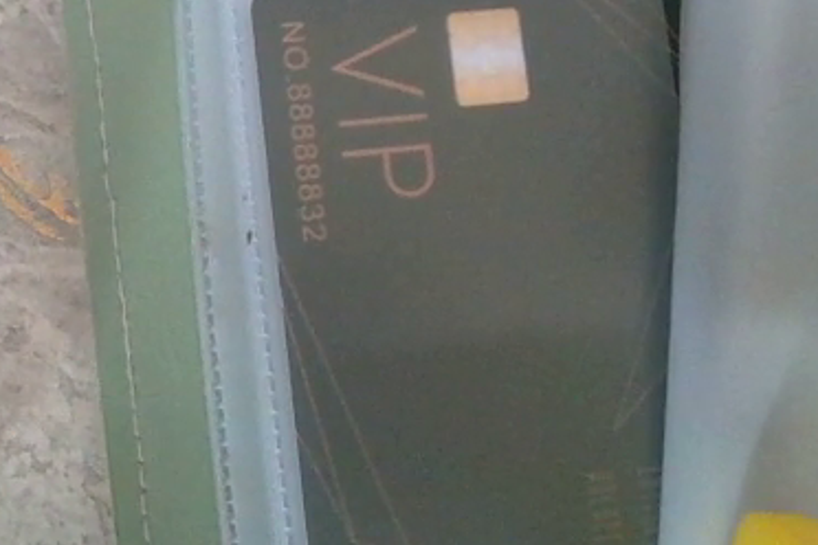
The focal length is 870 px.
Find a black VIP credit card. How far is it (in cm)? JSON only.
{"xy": [471, 126], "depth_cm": 10.0}
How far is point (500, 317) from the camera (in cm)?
9.8
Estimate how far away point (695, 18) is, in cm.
9.7
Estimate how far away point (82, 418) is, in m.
0.102
